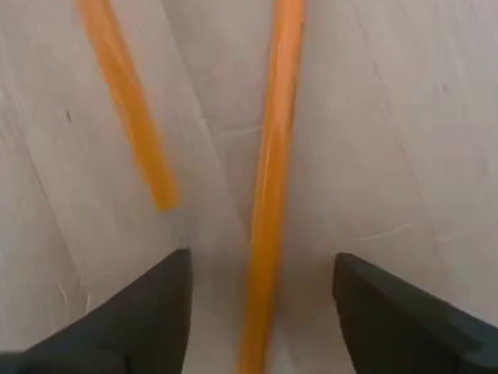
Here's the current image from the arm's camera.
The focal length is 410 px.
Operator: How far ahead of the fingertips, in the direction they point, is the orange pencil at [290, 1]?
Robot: Something like 0.017 m.
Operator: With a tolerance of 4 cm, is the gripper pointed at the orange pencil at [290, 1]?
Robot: No
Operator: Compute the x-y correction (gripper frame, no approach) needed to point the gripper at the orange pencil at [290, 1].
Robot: It's 0.005 m right and 0.069 m up in the gripper's frame.
